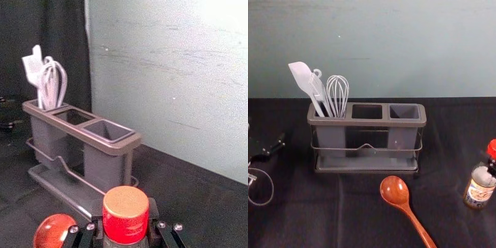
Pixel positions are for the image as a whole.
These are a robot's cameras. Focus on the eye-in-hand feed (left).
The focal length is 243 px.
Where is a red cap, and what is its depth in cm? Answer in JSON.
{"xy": [125, 215], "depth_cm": 11.9}
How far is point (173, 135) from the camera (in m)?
0.925
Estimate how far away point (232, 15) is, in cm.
67.7
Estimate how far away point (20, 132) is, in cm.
68.7
